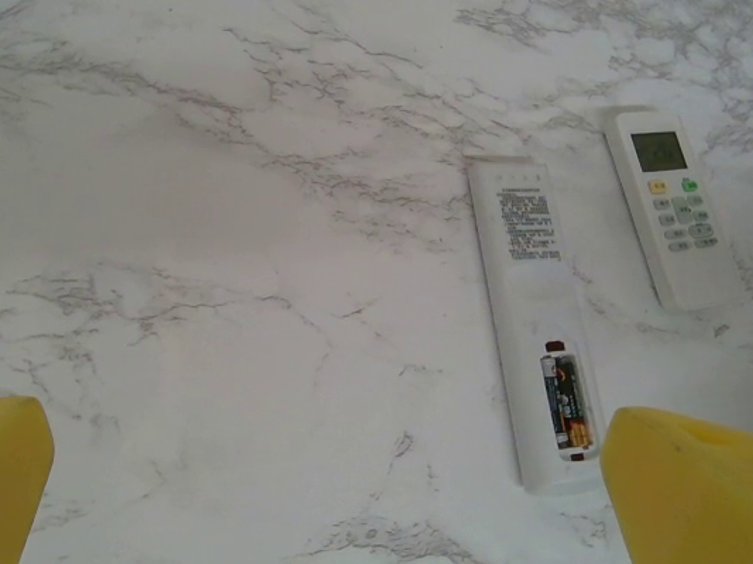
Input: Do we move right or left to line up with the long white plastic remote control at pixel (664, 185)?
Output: right
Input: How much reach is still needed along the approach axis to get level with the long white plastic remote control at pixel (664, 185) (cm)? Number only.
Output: 25.9
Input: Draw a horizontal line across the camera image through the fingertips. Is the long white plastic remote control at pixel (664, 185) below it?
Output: no
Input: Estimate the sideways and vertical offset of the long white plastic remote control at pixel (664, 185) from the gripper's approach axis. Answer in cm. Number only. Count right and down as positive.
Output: (21.0, 5.6)
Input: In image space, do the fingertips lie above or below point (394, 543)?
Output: above
